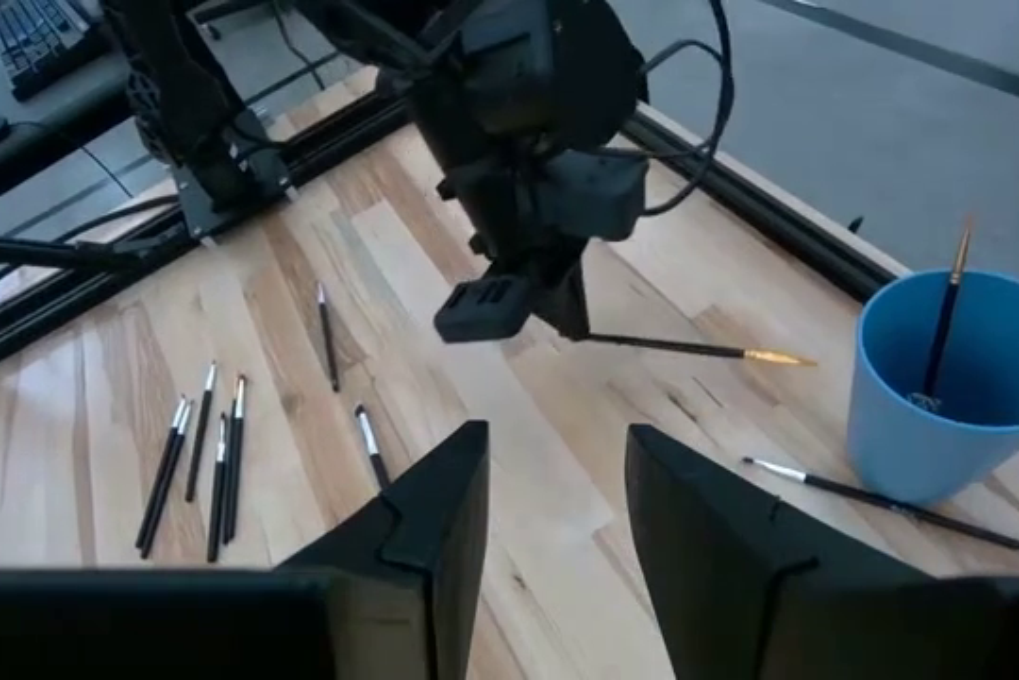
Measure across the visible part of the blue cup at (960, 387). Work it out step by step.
Actual size: about 9.0 cm
Edge pixels: (888, 283), (1008, 457)
Size in pixels = sqrt((1008 - 888)^2 + (457 - 283)^2) = 211 px
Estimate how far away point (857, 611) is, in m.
0.05
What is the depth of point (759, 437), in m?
0.39
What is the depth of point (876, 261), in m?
0.43
